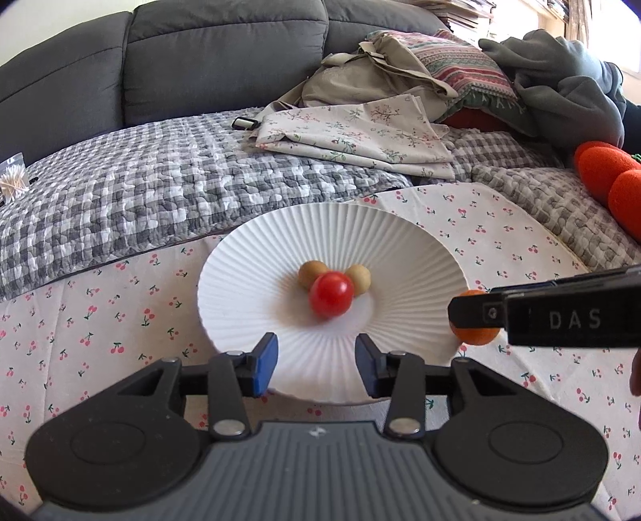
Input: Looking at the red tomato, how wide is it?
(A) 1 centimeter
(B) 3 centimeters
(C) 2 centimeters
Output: B
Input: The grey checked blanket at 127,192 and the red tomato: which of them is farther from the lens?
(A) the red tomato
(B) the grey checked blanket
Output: B
